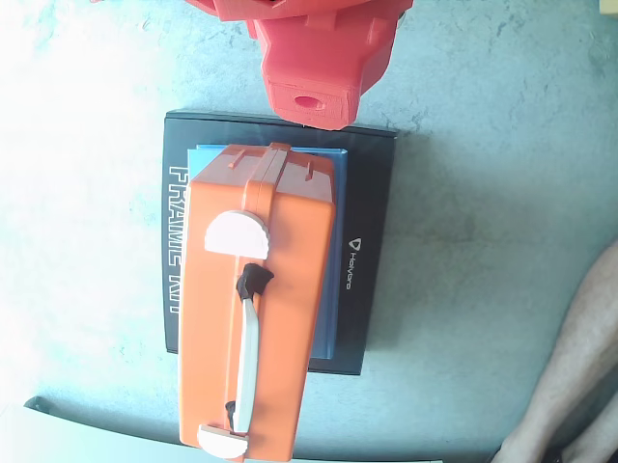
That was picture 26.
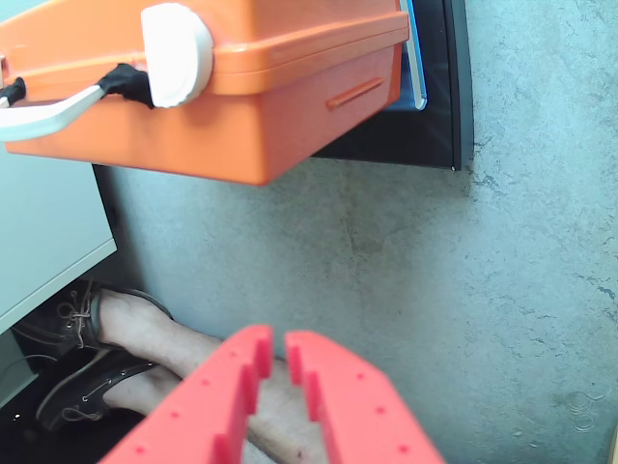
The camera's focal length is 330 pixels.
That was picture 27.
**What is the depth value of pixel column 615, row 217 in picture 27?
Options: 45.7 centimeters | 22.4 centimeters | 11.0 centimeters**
22.4 centimeters

